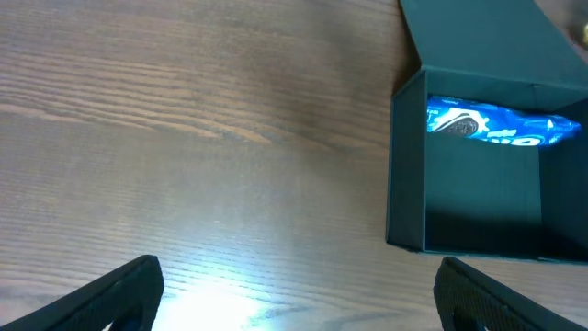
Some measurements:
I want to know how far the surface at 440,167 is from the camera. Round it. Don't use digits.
thirty-seven centimetres
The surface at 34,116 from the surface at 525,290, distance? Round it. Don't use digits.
sixty-one centimetres
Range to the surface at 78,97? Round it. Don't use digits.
thirty-five centimetres
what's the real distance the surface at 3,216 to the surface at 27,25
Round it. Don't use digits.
twenty-two centimetres
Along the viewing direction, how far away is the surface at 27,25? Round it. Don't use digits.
thirty-five centimetres
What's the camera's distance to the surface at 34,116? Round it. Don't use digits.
thirty-four centimetres
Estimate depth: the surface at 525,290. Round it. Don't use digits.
thirty-five centimetres
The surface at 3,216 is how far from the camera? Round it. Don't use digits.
thirty-two centimetres
